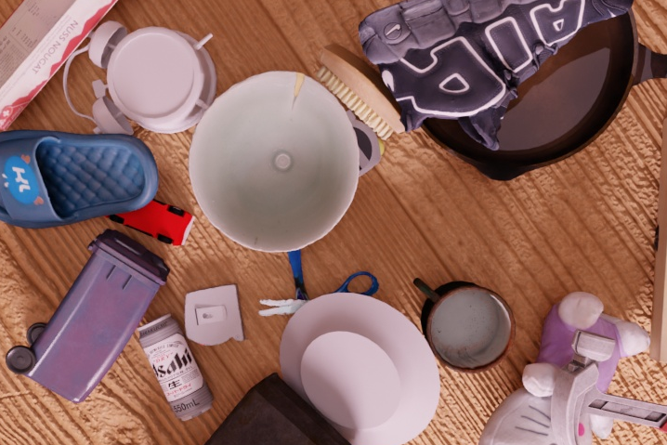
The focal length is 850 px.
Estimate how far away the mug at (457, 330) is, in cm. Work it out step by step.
Edges: (421, 324), (514, 324)
Physical span parallel to the image plane: about 9.3 cm
Span in pixels = 514 - 421 = 93 px
Depth = focal length * physical span / span in pixels = 850 * 9.3 / 93 = 85.0 cm
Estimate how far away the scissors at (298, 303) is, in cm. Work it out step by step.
Edges: (258, 312), (378, 284)
Physical span parallel to the image plane: about 12.7 cm
Span in pixels = sqrt((378 - 258)^2 + (312 - 284)^2) = 123 px
Depth = focal length * physical span / span in pixels = 850 * 12.7 / 123 = 87.8 cm
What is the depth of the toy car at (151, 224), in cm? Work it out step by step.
Edges: (110, 215), (182, 245)
Physical span parallel to the image plane: about 8.1 cm
Span in pixels = sqrt((182 - 110)^2 + (245 - 215)^2) = 78 px
Depth = focal length * physical span / span in pixels = 850 * 8.1 / 78 = 88.3 cm
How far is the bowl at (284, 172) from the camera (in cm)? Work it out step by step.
Edges: (273, 71), (273, 252)
Physical span parallel to the image plane: about 18.2 cm
Span in pixels = 252 - 71 = 181 px
Depth = focal length * physical span / span in pixels = 850 * 18.2 / 181 = 85.5 cm
